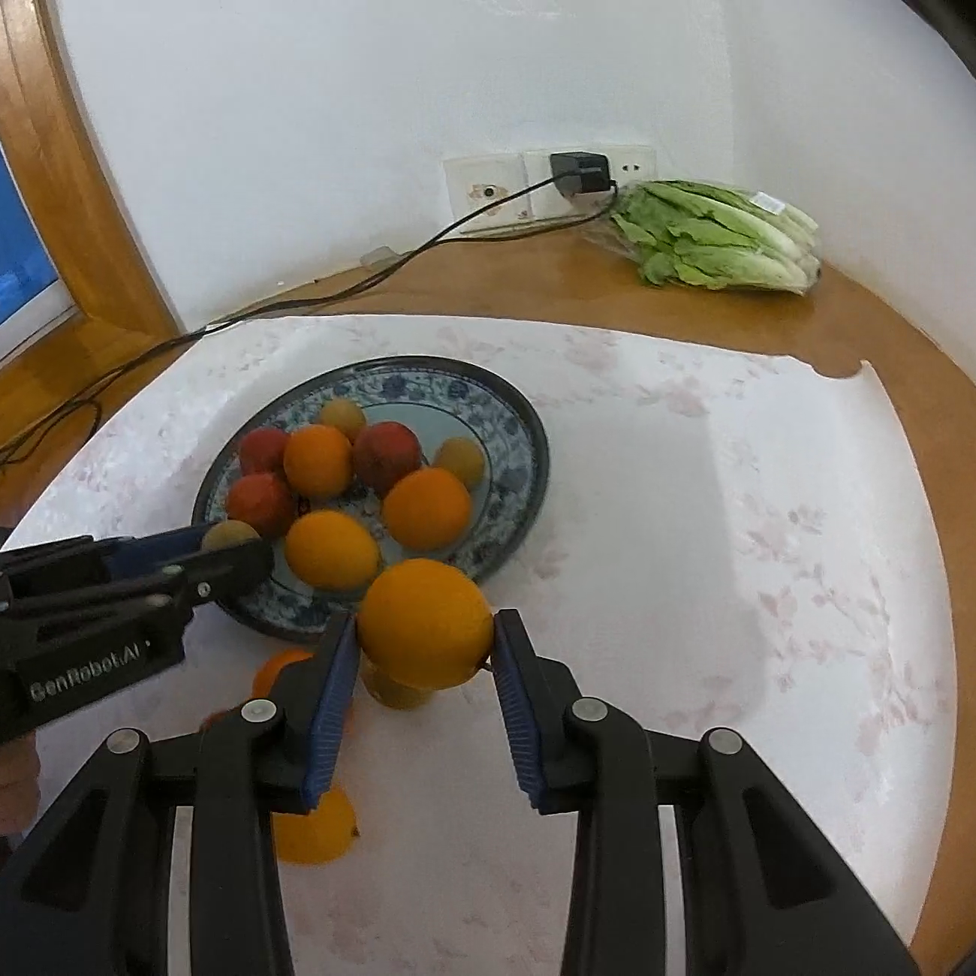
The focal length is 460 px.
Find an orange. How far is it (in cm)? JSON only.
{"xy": [428, 506], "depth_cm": 17.3}
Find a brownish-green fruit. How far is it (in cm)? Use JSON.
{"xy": [457, 456], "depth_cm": 19.6}
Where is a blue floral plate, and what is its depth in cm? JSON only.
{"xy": [441, 398], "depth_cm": 25.0}
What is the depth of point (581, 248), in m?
0.389
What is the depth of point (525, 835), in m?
0.119
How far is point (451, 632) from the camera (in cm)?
10.7
